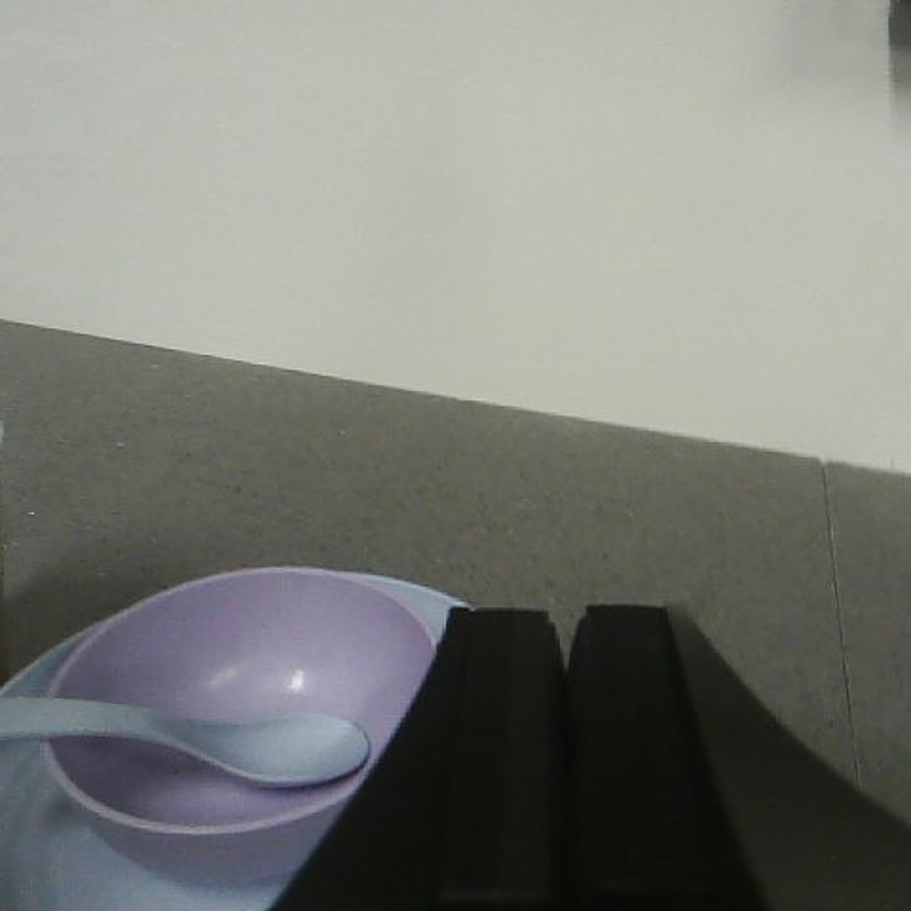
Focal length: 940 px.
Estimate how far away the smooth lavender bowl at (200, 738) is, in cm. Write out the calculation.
True size ≈ 13.2 cm
Endpoints: (119, 849), (323, 572)
Size in the image = √((323 − 119)² + (849 − 572)²) = 344 px
Distance from the camera = focal length × true size / size in the image = 940 × 13.2 / 344 = 36.1 cm
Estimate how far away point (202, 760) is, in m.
0.35
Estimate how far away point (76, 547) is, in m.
0.51
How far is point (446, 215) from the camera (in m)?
0.67
